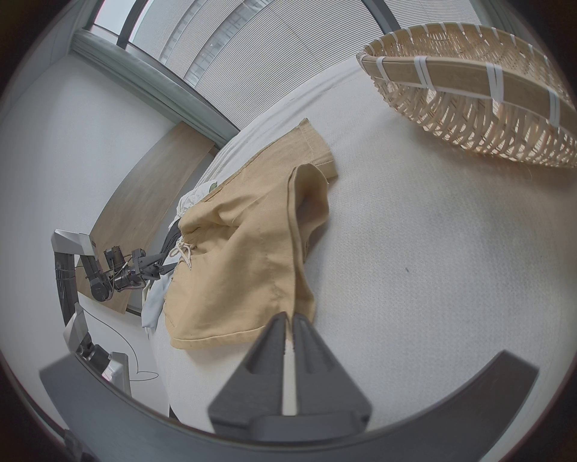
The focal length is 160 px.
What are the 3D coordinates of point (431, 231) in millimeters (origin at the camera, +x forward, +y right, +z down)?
(70, 84, 0)

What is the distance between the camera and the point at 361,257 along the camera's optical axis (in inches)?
3.73

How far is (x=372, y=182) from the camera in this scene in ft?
0.38

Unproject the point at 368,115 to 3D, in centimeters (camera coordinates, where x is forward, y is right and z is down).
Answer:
(16.2, 10.7, -15.4)

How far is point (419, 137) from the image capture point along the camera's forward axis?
3.84 inches

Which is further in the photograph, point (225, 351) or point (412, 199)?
point (225, 351)

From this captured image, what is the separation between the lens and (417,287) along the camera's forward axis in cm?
6.5

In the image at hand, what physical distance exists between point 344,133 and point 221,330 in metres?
0.26

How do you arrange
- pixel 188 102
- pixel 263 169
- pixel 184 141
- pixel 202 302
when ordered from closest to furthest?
pixel 202 302
pixel 263 169
pixel 188 102
pixel 184 141

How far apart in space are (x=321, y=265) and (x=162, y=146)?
4.740ft

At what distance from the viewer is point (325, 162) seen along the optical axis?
0.14m

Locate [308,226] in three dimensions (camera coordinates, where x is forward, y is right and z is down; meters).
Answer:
(0.116, 0.015, -0.004)

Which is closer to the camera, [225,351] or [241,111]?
[225,351]

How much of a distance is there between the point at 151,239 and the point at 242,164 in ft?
2.82

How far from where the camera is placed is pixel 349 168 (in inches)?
5.49

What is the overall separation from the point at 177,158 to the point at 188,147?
0.516ft

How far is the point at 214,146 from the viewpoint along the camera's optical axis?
4.174 feet

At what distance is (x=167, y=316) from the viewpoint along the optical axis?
0.820 feet

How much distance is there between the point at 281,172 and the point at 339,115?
13.9 cm

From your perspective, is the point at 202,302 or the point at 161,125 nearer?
the point at 202,302

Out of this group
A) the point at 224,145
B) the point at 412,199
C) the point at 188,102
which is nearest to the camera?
the point at 412,199

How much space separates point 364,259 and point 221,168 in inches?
27.95

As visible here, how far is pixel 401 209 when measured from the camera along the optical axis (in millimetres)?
89
